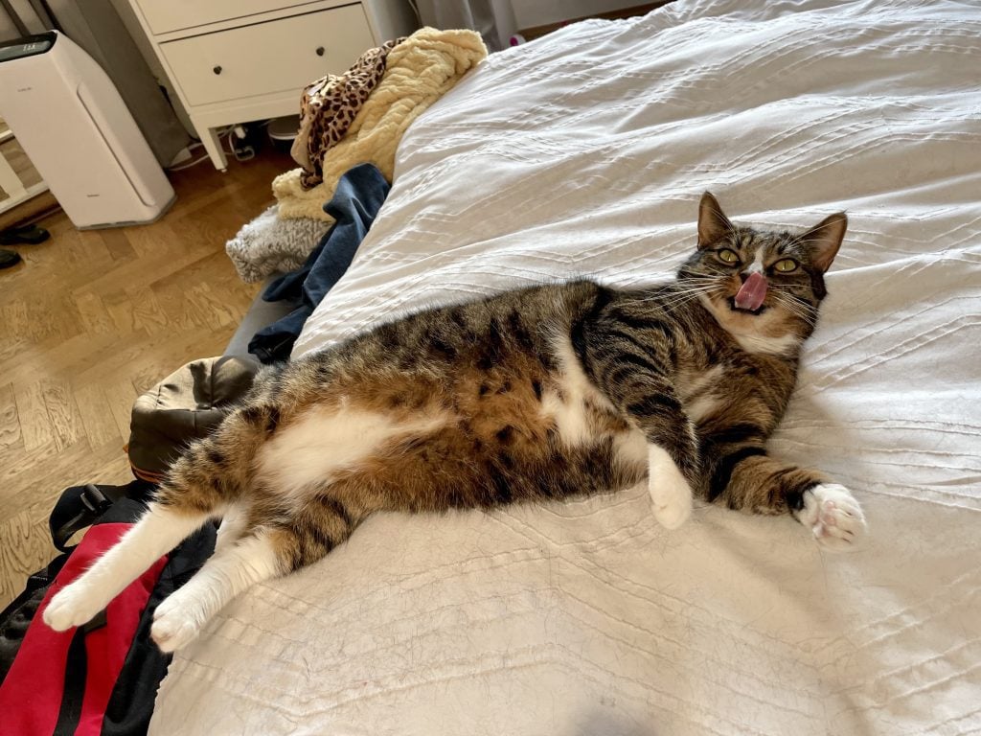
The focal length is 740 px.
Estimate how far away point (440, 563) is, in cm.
82.9
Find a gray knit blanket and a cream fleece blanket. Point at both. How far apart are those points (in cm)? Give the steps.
Gray knit blanket: pixel (274, 244), depth ≈ 158.3 cm
Cream fleece blanket: pixel (386, 114), depth ≈ 151.9 cm
Offset in the image plane ≈ 35.9 cm
Depth offset = 158.3 - 151.9 = 6.4 cm
Total distance = √(offset in the image plane² + depth offset²) = √(35.9² + 6.4²) = 36.5 cm
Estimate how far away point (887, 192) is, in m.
1.054
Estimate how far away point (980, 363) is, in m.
0.842
